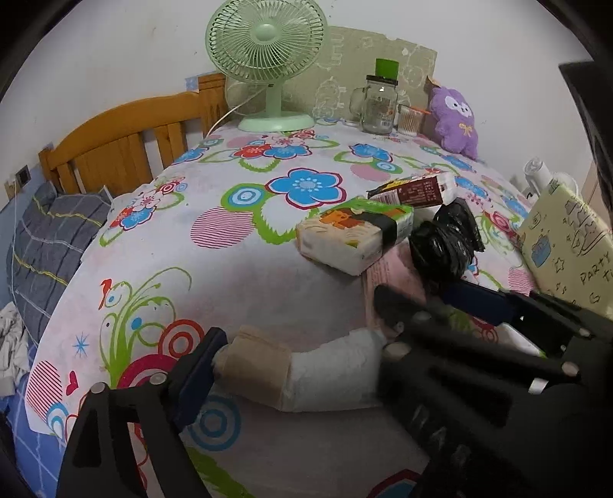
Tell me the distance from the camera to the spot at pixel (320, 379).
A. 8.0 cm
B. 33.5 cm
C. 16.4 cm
A. 8.0 cm
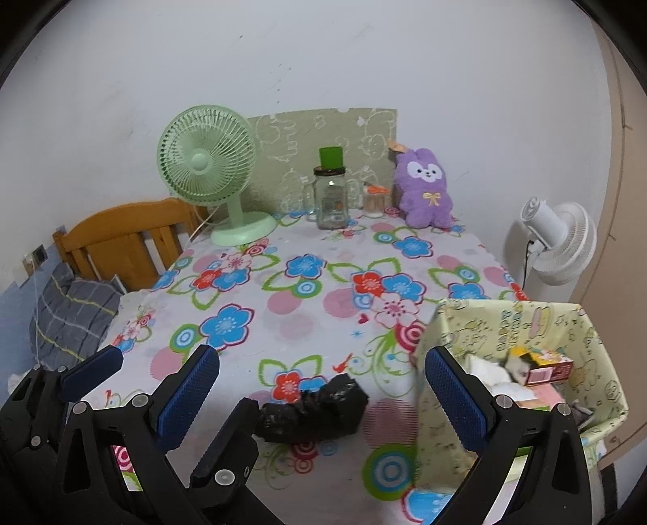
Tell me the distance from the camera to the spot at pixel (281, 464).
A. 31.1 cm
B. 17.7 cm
B. 17.7 cm
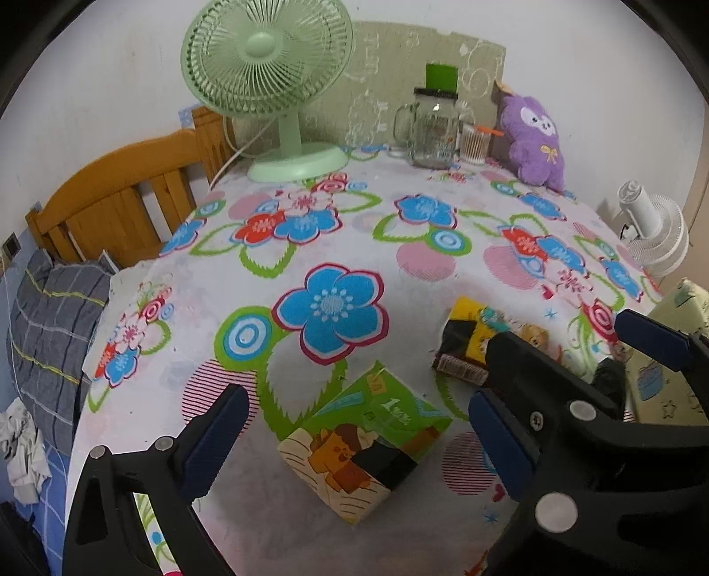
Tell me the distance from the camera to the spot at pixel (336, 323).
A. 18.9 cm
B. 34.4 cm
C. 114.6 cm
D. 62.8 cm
A. 18.9 cm
